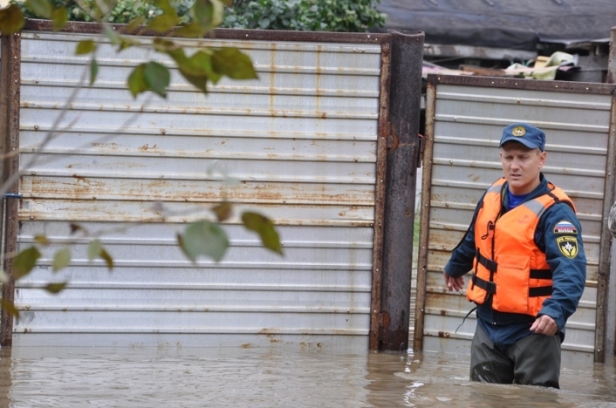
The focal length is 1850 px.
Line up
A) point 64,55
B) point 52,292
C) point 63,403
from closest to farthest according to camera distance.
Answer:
point 52,292, point 63,403, point 64,55

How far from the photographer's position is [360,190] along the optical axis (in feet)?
43.0

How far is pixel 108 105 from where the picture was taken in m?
12.7

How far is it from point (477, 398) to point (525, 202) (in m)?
1.12

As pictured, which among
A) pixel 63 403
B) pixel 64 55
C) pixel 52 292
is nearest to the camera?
pixel 52 292

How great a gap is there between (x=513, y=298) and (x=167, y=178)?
3449 mm

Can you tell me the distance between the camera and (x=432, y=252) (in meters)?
13.5

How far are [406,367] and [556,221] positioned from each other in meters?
2.76

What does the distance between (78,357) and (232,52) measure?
875cm

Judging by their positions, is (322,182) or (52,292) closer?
(52,292)

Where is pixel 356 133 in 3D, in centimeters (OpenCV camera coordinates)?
(34, -50, 1305)

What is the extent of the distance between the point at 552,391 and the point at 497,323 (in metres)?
0.49

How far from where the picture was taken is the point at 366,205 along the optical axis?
13.1 metres

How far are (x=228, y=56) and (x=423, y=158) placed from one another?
385 inches

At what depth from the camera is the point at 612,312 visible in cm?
1377

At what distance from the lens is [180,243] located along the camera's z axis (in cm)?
323

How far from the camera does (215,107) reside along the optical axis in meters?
12.8

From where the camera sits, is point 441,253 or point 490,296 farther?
point 441,253

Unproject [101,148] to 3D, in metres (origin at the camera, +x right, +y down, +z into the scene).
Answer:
(-1.41, -0.38, 12.57)

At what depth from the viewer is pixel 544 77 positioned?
25819mm

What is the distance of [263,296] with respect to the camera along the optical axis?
13.1 m

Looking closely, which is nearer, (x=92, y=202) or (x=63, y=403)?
(x=63, y=403)

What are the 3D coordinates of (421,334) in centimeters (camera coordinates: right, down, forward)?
(84, 96, 1355)
